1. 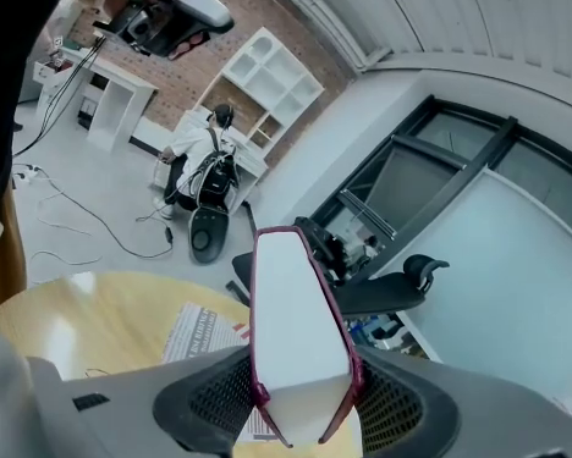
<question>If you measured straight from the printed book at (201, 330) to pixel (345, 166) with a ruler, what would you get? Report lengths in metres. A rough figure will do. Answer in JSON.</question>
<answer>{"value_m": 1.9}</answer>
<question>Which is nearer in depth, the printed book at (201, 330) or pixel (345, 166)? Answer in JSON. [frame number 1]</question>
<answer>{"value": "printed book at (201, 330)"}</answer>
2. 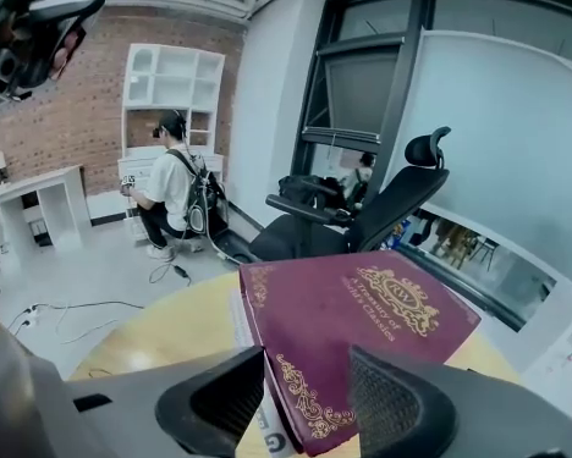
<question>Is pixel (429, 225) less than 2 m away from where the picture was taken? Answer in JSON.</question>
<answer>{"value": true}</answer>
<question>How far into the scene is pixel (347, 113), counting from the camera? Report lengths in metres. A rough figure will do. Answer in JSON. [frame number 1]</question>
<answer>{"value_m": 2.0}</answer>
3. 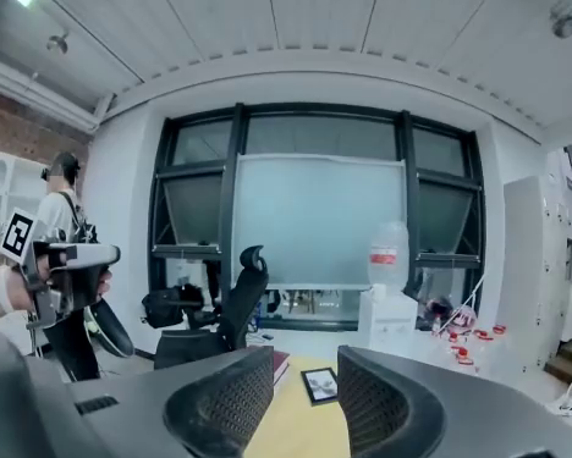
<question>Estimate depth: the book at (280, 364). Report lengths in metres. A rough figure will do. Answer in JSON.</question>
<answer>{"value_m": 0.5}</answer>
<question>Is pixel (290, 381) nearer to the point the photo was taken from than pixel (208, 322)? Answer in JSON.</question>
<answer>{"value": true}</answer>
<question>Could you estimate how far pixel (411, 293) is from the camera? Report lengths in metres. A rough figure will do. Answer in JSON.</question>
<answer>{"value_m": 1.4}</answer>
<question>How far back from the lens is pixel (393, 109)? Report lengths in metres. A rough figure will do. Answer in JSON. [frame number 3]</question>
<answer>{"value_m": 1.6}</answer>
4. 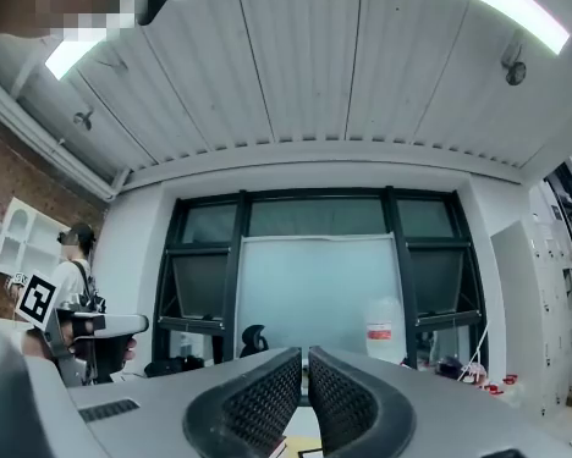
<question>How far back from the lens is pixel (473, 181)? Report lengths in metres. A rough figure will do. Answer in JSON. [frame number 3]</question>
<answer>{"value_m": 1.4}</answer>
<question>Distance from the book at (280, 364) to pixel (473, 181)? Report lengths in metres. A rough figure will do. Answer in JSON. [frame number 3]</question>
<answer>{"value_m": 2.4}</answer>
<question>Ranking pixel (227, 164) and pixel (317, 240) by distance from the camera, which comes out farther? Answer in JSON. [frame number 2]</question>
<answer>{"value": "pixel (227, 164)"}</answer>
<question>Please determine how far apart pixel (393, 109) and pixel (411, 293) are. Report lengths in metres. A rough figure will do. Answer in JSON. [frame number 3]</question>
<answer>{"value_m": 1.9}</answer>
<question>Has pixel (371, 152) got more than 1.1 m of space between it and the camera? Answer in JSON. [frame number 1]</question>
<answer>{"value": true}</answer>
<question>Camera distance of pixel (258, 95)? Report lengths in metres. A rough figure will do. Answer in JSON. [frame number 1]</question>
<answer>{"value_m": 2.0}</answer>
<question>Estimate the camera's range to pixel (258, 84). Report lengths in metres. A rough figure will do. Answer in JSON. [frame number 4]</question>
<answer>{"value_m": 1.4}</answer>
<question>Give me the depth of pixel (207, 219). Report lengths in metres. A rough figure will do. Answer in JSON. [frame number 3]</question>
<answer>{"value_m": 1.9}</answer>
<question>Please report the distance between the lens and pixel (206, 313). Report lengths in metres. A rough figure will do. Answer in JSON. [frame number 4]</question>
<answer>{"value_m": 1.9}</answer>
